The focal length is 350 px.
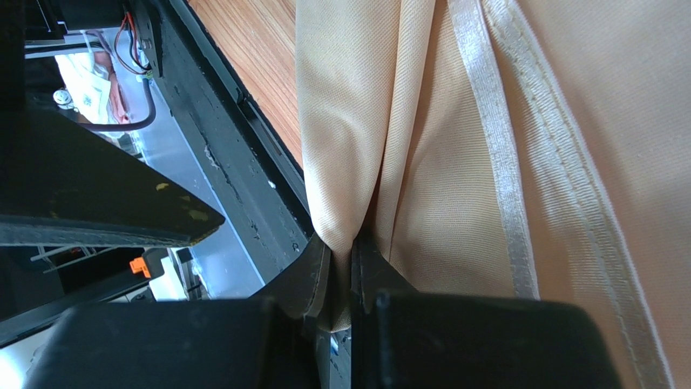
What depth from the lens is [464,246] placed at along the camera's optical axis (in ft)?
0.356

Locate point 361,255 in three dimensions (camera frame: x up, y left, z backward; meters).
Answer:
(-0.019, -0.006, -0.105)

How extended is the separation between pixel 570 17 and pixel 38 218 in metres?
0.116

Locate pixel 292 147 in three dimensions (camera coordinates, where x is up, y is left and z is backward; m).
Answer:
(0.025, 0.026, -0.188)

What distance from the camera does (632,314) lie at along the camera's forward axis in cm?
7.6

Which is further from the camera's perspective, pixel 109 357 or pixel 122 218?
pixel 122 218

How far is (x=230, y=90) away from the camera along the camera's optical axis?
0.260 meters

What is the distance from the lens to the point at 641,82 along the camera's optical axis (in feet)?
0.207

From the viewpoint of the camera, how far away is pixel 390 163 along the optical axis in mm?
113

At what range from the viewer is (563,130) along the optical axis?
75mm

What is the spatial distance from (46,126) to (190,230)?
5.3 centimetres

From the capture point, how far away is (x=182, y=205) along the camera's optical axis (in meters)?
0.093

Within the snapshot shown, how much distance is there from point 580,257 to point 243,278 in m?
0.339

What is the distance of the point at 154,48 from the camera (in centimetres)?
32.7

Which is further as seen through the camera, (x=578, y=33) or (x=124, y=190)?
(x=124, y=190)

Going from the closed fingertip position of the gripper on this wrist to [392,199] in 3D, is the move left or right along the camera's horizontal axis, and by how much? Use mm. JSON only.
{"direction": "right", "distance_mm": 18}

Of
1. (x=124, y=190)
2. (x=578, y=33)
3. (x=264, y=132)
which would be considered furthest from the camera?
(x=264, y=132)

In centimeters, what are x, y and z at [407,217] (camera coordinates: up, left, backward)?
(-0.9, -2.4, -12.5)

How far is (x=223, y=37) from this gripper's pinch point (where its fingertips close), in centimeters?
15.0

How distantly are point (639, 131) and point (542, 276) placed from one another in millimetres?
43

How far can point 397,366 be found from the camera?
0.030 metres

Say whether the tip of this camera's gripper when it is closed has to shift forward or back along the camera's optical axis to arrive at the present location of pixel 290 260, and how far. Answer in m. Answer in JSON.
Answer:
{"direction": "forward", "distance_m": 0.088}

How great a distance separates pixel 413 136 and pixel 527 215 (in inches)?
1.60

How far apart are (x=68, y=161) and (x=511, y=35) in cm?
11.3

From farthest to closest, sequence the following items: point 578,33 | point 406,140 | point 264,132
point 264,132 → point 406,140 → point 578,33

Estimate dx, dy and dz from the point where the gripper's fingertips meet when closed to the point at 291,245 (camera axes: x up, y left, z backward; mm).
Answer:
(-17, 32, -81)

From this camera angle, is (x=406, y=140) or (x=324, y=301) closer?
(x=324, y=301)
